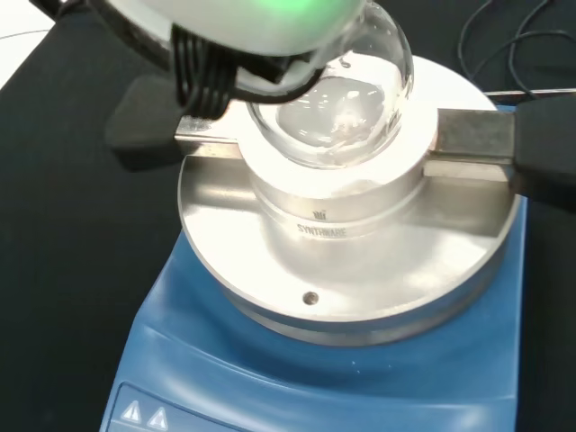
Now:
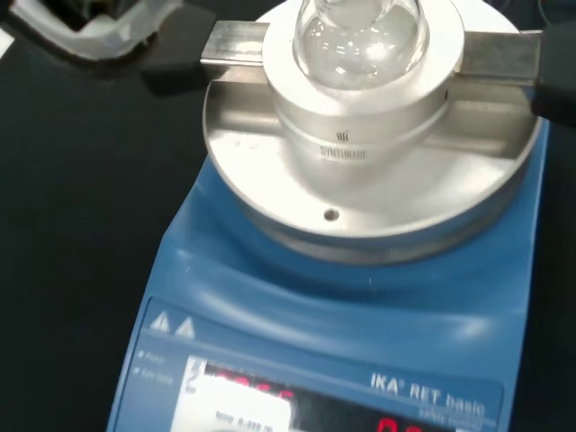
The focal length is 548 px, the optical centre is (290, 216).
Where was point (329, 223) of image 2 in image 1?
[309, 307]
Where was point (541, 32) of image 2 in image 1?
[514, 109]
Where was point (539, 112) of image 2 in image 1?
[517, 191]
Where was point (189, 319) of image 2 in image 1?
[162, 409]
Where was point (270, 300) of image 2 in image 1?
[248, 385]
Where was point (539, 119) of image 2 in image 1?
[517, 196]
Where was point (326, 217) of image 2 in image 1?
[305, 301]
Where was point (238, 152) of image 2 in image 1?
[213, 229]
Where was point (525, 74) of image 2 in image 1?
[500, 152]
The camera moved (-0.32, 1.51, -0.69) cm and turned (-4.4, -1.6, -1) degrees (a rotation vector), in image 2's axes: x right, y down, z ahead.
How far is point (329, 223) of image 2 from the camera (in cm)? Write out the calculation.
Match in image 1: (309, 307)
Lens distortion: small
Without the rotation = (309, 307) rotated by (4.4, 1.6, 1) degrees = (323, 265)
Disparity in y = 265 - 223 = 42 px
Pixels from centre = 265 - 216 = 49 px
Depth = (focal length * move down - pixels from centre * move ahead) / disparity = (548 * 1.51 - 49 * (-0.69)) / 42 = (827.48 - (-33.81)) / 42 = 861.29 / 42 = 20.5 cm
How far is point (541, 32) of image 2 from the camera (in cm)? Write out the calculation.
Match in image 1: (514, 109)
Lens distortion: small
Without the rotation = (514, 109) rotated by (4.4, 1.6, 1) degrees = (539, 67)
Disparity in y = 67 - 32 = 35 px
Pixels from centre = 67 - 216 = -149 px
Depth = (focal length * move down - pixels from centre * move ahead) / disparity = (548 * 1.51 - (-149) * (-0.69)) / 35 = (827.48 - 102.81) / 35 = 724.67 / 35 = 20.7 cm
